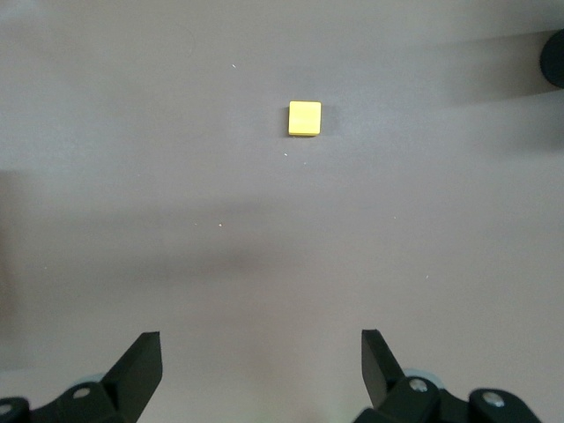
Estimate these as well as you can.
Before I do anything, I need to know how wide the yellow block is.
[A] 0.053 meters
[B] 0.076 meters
A
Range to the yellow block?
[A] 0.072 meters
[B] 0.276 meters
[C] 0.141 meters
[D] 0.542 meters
D
